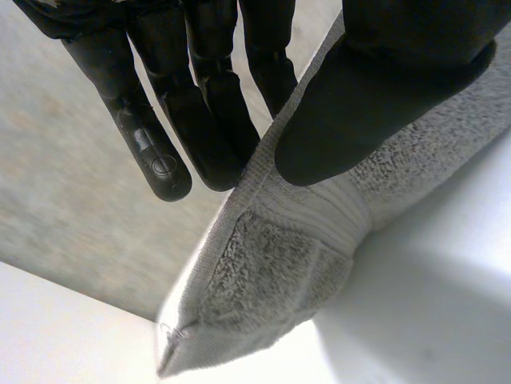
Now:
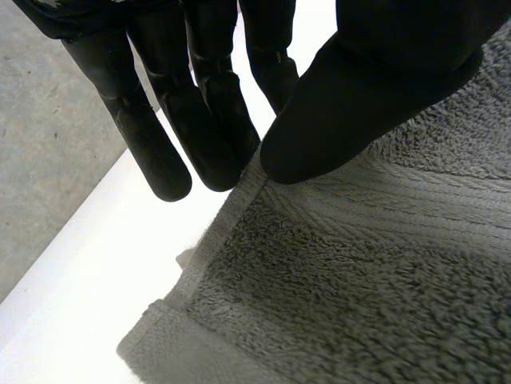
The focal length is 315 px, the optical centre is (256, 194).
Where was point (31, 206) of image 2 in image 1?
[178, 216]
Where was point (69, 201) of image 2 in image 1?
[201, 211]
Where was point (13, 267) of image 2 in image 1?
[171, 259]
